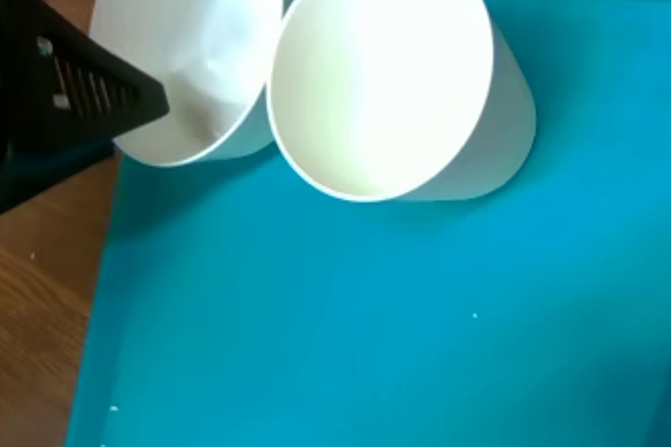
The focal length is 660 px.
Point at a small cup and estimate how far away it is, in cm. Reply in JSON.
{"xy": [399, 96], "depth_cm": 19.4}
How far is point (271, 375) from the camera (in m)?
0.322
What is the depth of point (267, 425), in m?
0.323
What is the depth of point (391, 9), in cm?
19.4
